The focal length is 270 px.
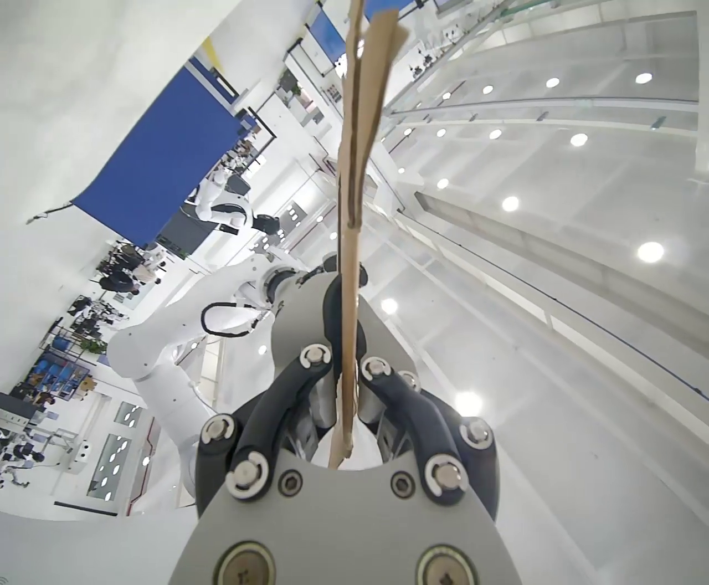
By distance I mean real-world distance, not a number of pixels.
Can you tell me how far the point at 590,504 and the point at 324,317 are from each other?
392.6 centimetres

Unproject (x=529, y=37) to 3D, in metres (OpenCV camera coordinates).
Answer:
(3.874, -5.523, 5.016)

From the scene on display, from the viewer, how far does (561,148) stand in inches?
160.26

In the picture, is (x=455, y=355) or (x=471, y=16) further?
(x=471, y=16)

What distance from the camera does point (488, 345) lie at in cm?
416.0

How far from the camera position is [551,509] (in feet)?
8.404

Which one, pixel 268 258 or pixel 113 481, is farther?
pixel 113 481

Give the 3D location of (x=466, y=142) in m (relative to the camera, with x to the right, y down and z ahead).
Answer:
(2.657, -3.445, 5.653)

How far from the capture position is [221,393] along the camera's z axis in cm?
690.8

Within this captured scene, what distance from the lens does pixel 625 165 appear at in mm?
3219

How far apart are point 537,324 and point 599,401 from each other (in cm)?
133.2

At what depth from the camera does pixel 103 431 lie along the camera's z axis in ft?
20.102

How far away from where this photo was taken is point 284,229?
7.975 metres

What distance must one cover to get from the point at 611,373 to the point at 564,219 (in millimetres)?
2215

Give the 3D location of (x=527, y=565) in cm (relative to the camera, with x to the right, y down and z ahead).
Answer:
(182.8, 267.6, 237.6)

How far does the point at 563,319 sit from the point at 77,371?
988.0 cm

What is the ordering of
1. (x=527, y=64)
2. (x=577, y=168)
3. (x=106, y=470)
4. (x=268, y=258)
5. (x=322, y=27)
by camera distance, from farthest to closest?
(x=106, y=470), (x=527, y=64), (x=322, y=27), (x=577, y=168), (x=268, y=258)

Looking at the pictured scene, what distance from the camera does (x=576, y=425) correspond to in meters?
2.862

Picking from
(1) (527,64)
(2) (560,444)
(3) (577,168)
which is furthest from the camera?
(1) (527,64)

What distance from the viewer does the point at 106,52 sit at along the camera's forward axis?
23.3 cm

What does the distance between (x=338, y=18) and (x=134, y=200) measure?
5.108 metres

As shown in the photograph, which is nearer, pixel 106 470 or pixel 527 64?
pixel 527 64

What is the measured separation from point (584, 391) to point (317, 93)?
679.7 cm
